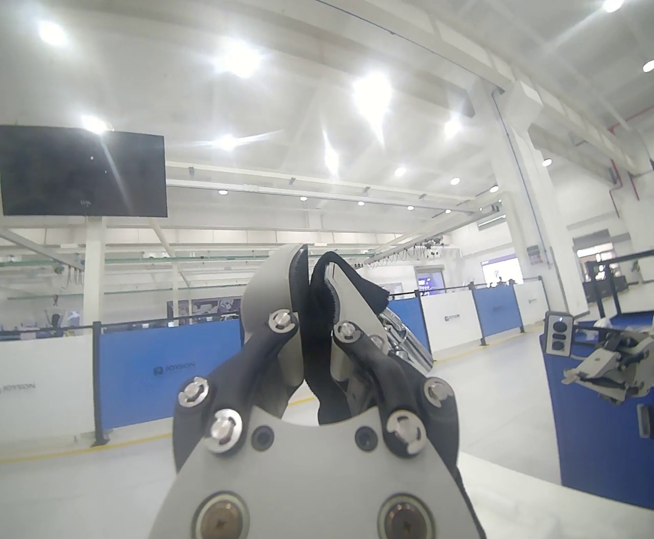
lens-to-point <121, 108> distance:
351 centimeters
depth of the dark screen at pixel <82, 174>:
278 centimeters
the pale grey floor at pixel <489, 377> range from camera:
295 centimeters
